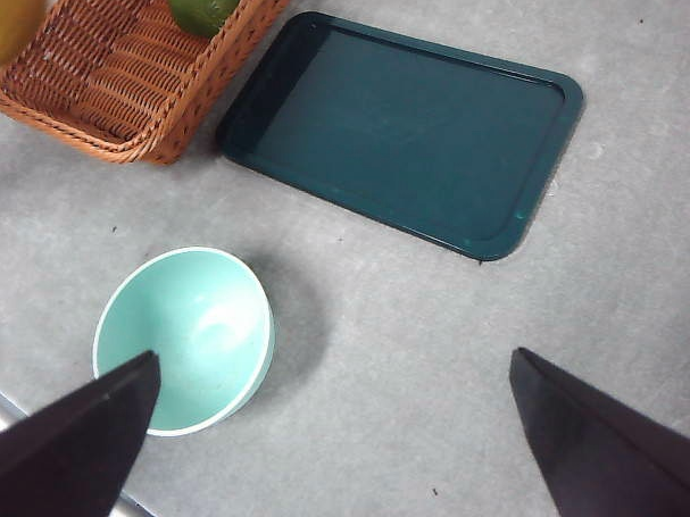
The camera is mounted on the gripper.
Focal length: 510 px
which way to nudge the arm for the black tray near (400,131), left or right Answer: That's right.
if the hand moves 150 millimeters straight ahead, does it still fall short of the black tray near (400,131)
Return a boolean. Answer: True
